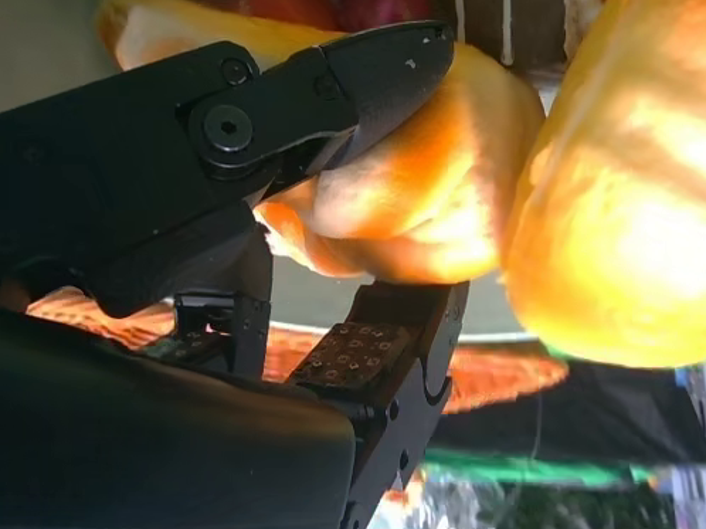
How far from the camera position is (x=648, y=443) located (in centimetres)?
99.5

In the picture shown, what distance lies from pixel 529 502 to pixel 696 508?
145.70 inches

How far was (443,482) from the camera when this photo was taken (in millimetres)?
991

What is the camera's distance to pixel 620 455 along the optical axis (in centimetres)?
97.6

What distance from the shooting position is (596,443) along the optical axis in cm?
97.5

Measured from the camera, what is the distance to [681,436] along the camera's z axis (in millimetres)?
1014

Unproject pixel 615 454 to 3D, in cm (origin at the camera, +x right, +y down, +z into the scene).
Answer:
(47.6, 34.4, 97.5)

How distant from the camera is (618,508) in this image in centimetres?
449.0

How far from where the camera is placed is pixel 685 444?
3.312 feet

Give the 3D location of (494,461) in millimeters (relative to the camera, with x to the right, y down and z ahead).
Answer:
(255, 356, 980)

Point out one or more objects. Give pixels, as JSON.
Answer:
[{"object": "inner bread roll", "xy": [414, 179]}]

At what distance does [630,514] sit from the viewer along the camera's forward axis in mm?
4483
